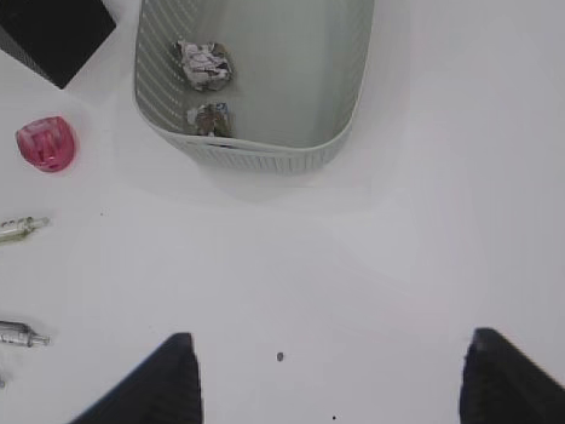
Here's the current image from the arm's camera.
The pink sharpener would vanish from the frame earliest under a pan in which direction, left or right?
Answer: Right
With the camera held level facing south, which way from centre lies the pink sharpener, west or east?
Answer: East
